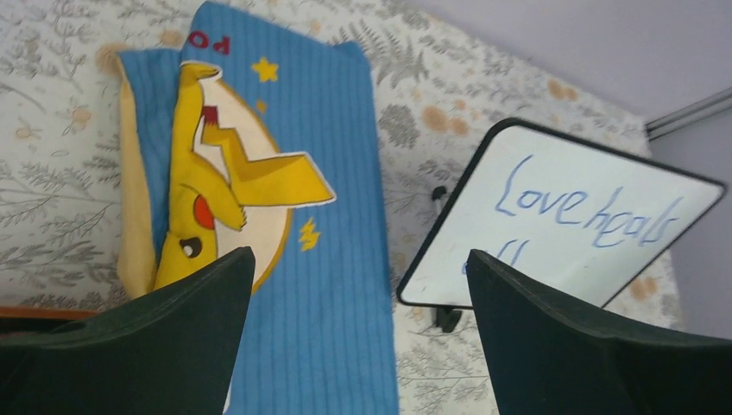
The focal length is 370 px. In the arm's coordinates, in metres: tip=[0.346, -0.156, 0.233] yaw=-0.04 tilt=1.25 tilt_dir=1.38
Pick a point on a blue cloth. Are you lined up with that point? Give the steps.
Blue cloth: at (316, 362)
Spot straight below the gripper: (262, 304)
Offset right in the image ≈ 0.052 m
Offset up in the image ≈ -0.049 m
Image right, in the arm's axes = (cos(yaw), sin(yaw)) = (cos(-0.04), sin(-0.04)) = (0.999, -0.040)
Image up, in the arm's axes = (-sin(yaw), cos(yaw)) = (0.040, 0.999)
Move = offset right · image right + offset up · image up = 0.052 · (0.999, -0.040) + (-0.049) · (0.040, 0.999) = (0.050, -0.051) m
Target = tip + move = (0.346, -0.156) + (0.050, -0.051) = (0.396, -0.207) m
Length of the move = √(0.050² + (-0.051)²) = 0.071 m
Lined up (within 0.02 m)? 0.071 ≥ 0.02, so no
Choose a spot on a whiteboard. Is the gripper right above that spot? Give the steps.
Whiteboard: at (575, 209)
Spot straight below the gripper: (262, 304)
Offset right in the image ≈ 0.250 m
Offset up in the image ≈ 0.084 m
Image right, in the arm's axes = (cos(yaw), sin(yaw)) = (cos(-0.04), sin(-0.04)) = (0.999, -0.040)
Image up, in the arm's axes = (-sin(yaw), cos(yaw)) = (0.040, 0.999)
Move = offset right · image right + offset up · image up = 0.250 · (0.999, -0.040) + 0.084 · (0.040, 0.999) = (0.253, 0.074) m
Target = tip + move = (0.346, -0.156) + (0.253, 0.074) = (0.599, -0.082) m
Length of the move = √(0.253² + 0.074²) = 0.264 m
Lined up (within 0.02 m)? 0.264 ≥ 0.02, so no
